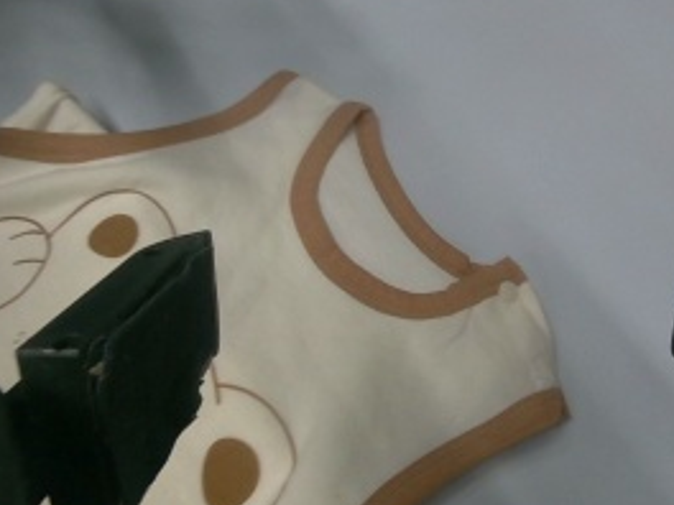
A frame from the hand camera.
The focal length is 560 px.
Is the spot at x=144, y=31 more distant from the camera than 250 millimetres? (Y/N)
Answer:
Y
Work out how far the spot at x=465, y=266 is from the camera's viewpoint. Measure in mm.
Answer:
roughly 237 millimetres
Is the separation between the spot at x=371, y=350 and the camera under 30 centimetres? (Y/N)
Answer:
Y
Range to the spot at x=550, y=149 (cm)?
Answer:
roughly 26.7 centimetres
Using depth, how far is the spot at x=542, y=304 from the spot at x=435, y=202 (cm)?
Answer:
roughly 6.7 centimetres
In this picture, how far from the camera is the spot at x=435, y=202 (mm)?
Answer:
roughly 256 millimetres
